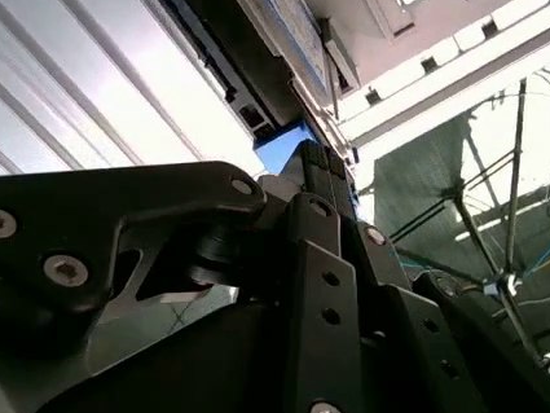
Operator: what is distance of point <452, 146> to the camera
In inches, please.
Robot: Approx. 50.0 in
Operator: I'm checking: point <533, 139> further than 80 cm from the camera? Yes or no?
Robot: Yes
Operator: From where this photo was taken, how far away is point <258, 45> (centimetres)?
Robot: Approx. 16.1 cm
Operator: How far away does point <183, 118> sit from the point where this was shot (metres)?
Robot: Approx. 0.344 m
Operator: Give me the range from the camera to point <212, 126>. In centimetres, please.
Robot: Approx. 34.7 cm
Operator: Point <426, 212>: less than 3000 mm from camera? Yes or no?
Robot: Yes
